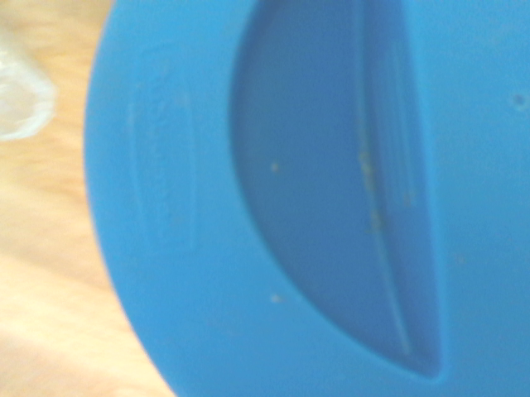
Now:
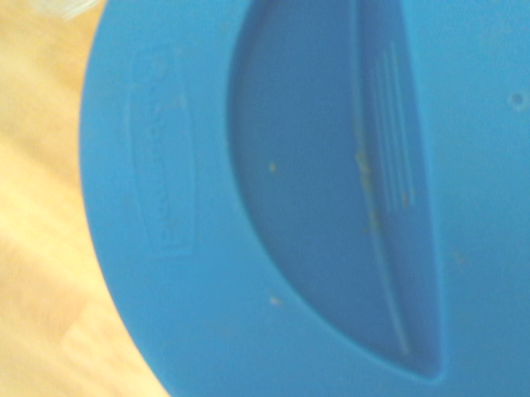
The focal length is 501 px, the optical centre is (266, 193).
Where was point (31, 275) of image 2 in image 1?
[58, 362]
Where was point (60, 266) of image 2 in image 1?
[84, 348]
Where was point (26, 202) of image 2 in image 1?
[42, 291]
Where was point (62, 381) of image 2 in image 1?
out of view
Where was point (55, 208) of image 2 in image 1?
[70, 291]
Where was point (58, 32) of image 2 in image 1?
[46, 129]
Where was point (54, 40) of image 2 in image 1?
[43, 137]
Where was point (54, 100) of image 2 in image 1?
[52, 190]
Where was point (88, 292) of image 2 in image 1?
[115, 368]
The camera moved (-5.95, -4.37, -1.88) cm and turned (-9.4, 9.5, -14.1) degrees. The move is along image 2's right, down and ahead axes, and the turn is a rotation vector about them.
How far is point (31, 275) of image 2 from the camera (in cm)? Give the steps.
Match in image 1: (58, 362)
Lens distortion: small
Corrected for the turn = (58, 362) rotated by (9.4, -9.5, 14.1) degrees = (-66, 218)
Disparity in x = -66 - 31 = -97 px
Pixels from centre = -66 - 266 = -332 px
Depth = (focal length * move right - pixels from centre * move ahead) / disparity = (501 * (-5.95) - (-332) * (-1.88)) / (-97) = (-2980.95 - 624.16) / (-97) = -3605.11 / (-97) = 37.2 cm
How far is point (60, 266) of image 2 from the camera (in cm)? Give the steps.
Match in image 1: (84, 348)
Lens distortion: small
Corrected for the turn = (84, 348) rotated by (9.4, -9.5, 14.1) degrees = (-34, 210)
Disparity in x = -34 - 60 = -94 px
Pixels from centre = -34 - 266 = -300 px
Depth = (focal length * move right - pixels from centre * move ahead) / disparity = (501 * (-5.95) - (-300) * (-1.88)) / (-94) = (-2980.95 - 564) / (-94) = -3544.95 / (-94) = 37.7 cm
